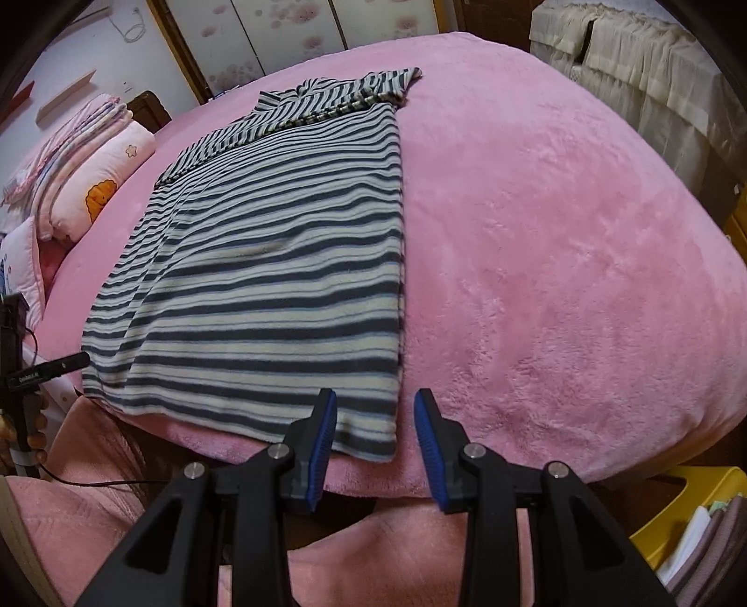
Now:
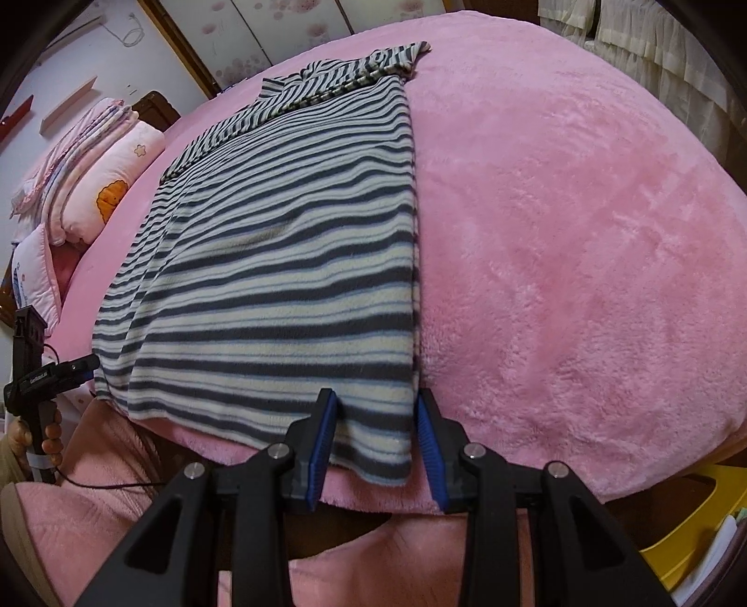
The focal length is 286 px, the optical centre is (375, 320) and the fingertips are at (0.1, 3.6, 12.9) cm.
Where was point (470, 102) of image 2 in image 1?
[455, 134]
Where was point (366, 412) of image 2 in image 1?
[359, 399]
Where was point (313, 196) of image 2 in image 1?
[313, 216]
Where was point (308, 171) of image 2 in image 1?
[307, 192]
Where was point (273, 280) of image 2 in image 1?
[277, 289]
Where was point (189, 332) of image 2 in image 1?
[193, 332]
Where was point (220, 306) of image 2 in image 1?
[226, 309]
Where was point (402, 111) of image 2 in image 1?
[393, 141]
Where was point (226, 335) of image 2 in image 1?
[232, 335]
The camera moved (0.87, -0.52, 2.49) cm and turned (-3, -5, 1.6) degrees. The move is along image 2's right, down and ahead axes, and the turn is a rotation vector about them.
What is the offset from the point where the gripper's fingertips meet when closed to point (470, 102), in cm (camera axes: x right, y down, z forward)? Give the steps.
Match in image 1: (455, 134)
Lens distortion: too large to triangulate
Depth by eye ≈ 16.6 cm
Right of the camera ≈ 7.5 cm
Down from the camera ≈ -17.2 cm
From the fingertips = (right, down, depth) - fingertips = (7.5, -17.2, 16.6) - (0.1, 3.6, 12.9) = (7.4, -20.8, 3.7) cm
Between the fingers? no
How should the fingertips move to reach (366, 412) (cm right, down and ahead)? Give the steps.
Match in image 1: (359, 399)
Lens distortion: small
With the camera's turn undone = (359, 399) rotated by (3, 5, -1.6) degrees = (386, 383)
Parallax in y = 383 - 412 = -29 px
Pixels from centre = 383 - 320 = 63 px
Depth = (focal length * move down - pixels from centre * move ahead) / parallax = (286 * (-0.52) - 63 * 2.49) / (-29) = (-148.72 - 156.87) / (-29) = -305.59 / (-29) = 10.5 cm
Right of the camera = (x - centre x) * depth / focal length = (366 - 375) * 10.5 / 286 = -0.3 cm
Down from the camera = (y - centre y) * depth / focal length = (412 - 320) * 10.5 / 286 = 3.4 cm
From the fingertips = (right, down, depth) - fingertips = (-0.3, 3.4, 10.5) - (0.1, 3.6, 12.9) = (-0.4, -0.2, -2.4) cm
Between the fingers? yes
